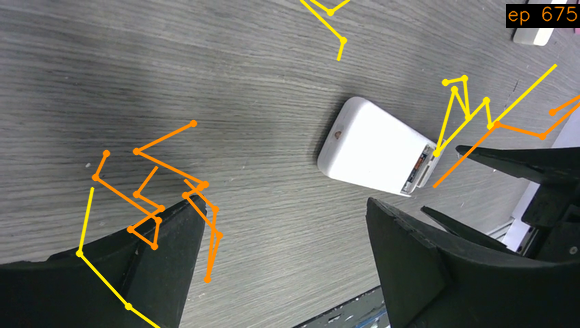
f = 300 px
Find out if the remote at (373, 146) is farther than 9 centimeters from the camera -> Yes.
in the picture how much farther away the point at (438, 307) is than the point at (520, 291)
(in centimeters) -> About 2.7 centimeters.
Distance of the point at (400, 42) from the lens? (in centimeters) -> About 19.8 centimeters.
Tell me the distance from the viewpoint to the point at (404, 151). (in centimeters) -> About 22.8 centimeters.
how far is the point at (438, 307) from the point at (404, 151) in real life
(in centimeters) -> About 16.5 centimeters.
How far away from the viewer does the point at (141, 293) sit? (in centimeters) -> About 8.5 centimeters.
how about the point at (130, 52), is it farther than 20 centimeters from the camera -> No.
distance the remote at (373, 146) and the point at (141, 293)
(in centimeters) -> About 15.9 centimeters.
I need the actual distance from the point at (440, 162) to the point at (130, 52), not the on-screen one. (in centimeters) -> About 31.0 centimeters.
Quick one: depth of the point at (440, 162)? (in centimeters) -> About 32.0 centimeters.
